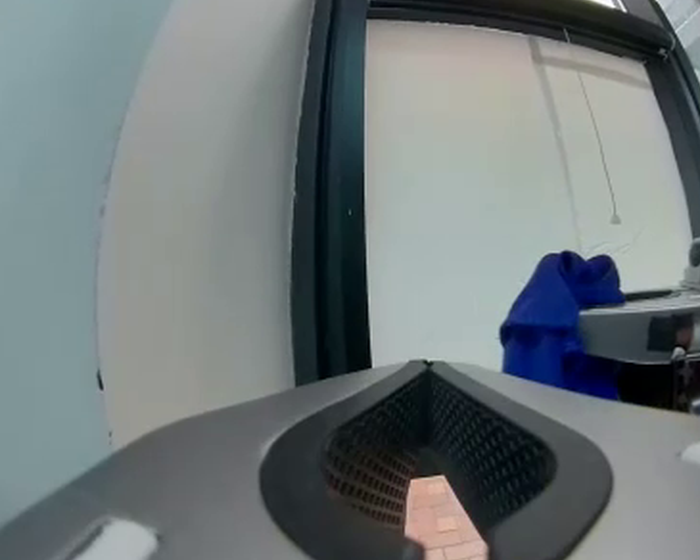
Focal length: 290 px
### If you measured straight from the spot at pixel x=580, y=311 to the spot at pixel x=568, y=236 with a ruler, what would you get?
~0.410 m

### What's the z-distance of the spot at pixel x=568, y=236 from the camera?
~0.438 m

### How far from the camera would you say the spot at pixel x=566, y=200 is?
~0.438 m

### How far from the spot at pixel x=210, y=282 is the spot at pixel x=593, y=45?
~0.933 m

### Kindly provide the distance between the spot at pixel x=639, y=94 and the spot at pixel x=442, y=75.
~0.569 m

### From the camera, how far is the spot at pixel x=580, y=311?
~0.142 m

